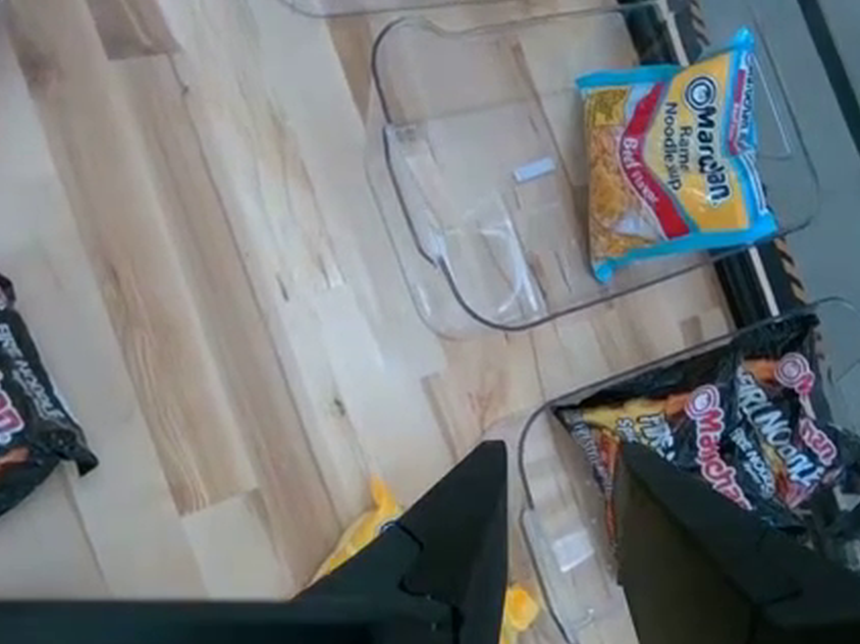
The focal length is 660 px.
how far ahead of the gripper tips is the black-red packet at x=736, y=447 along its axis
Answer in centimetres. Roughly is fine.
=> I'd say 27 cm.
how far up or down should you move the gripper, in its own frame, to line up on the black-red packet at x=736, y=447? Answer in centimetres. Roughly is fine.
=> It's 14 cm down.
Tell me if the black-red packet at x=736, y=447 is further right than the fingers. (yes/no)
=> Yes.
